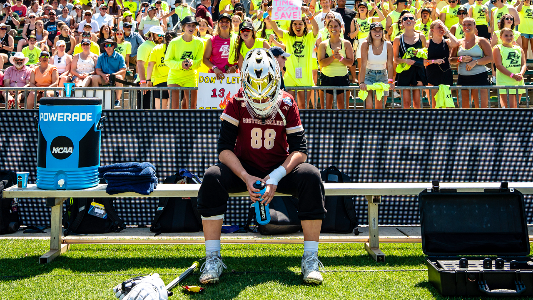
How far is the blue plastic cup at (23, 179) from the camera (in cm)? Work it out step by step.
Edge pixels: (22, 171), (22, 188)
Actual span: about 15.9 cm
Span in pixels = 188 - 171 = 17 px
Focal length: about 440 px
Distance from the camera = focal length * actual span / span in pixels = 440 * 15.9 / 17 = 411.5 cm
